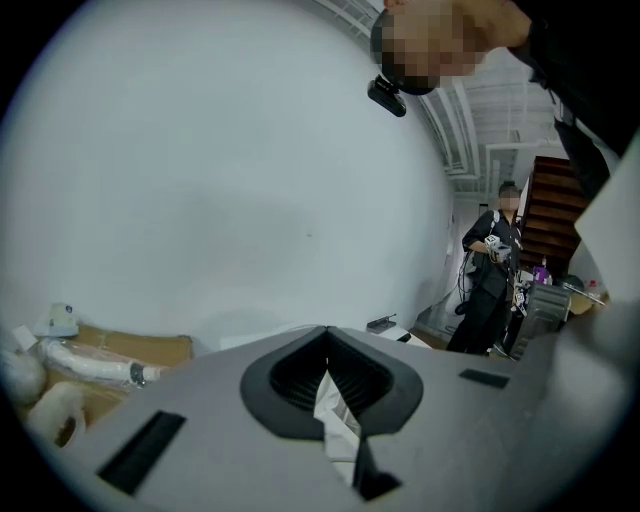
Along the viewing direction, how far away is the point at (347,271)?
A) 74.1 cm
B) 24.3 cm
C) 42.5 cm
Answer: A
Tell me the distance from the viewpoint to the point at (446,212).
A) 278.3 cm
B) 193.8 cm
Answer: B
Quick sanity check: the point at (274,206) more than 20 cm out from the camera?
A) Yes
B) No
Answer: A
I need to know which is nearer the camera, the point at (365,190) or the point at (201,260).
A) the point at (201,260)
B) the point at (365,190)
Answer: A
